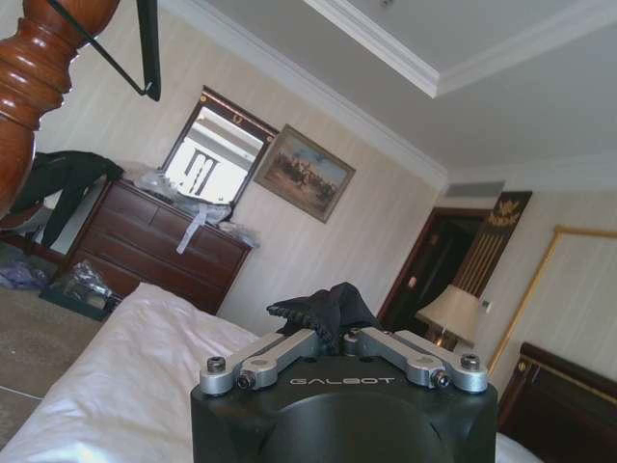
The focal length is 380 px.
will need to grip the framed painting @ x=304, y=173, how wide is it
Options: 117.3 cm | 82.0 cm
82.0 cm
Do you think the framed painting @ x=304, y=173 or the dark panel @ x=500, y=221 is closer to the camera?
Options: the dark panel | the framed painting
the dark panel
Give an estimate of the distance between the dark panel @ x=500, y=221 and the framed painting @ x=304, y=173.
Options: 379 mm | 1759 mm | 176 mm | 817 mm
1759 mm
